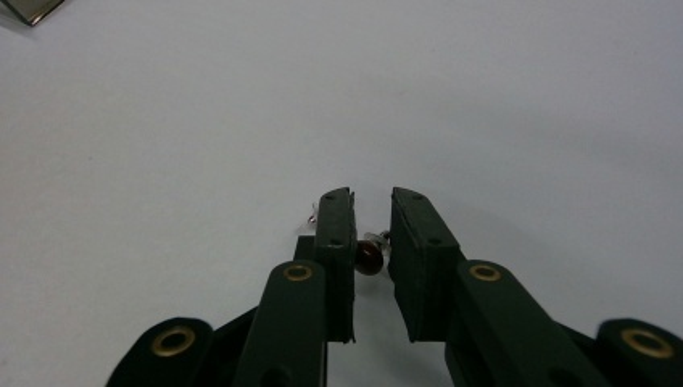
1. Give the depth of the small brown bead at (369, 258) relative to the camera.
From where the picture was taken, the small brown bead at (369, 258) is about 0.091 m away.
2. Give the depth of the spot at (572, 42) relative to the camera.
From where the picture was taken, the spot at (572, 42) is about 0.167 m away.
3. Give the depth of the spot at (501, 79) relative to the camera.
From where the picture was taken, the spot at (501, 79) is about 0.159 m away.
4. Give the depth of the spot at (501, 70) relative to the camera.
From where the picture was taken, the spot at (501, 70) is about 0.162 m away.
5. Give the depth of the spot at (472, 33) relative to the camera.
From where the picture was taken, the spot at (472, 33) is about 0.177 m away.
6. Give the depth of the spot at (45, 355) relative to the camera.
From where the picture was taken, the spot at (45, 355) is about 0.116 m away.
